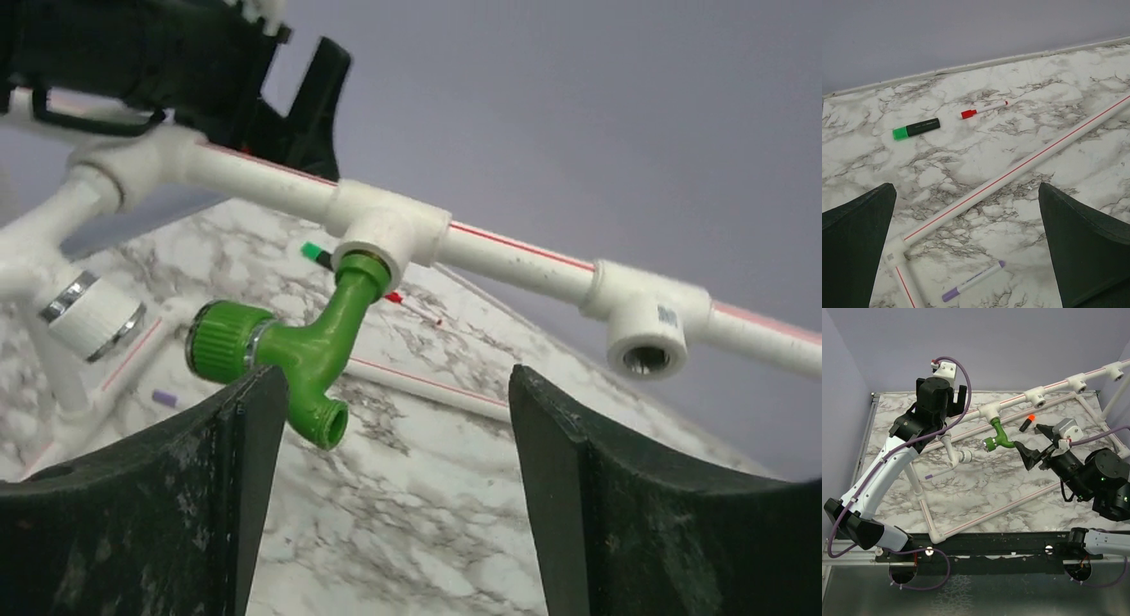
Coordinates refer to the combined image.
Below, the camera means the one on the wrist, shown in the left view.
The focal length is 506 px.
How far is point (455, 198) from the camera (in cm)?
81.8
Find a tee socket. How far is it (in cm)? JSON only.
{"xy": [386, 234], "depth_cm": 25.1}
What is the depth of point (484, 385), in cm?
71.5
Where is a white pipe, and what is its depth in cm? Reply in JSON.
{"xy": [514, 253], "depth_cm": 26.9}
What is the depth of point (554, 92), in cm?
63.8
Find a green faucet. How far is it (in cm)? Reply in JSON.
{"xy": [302, 353], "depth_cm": 21.0}
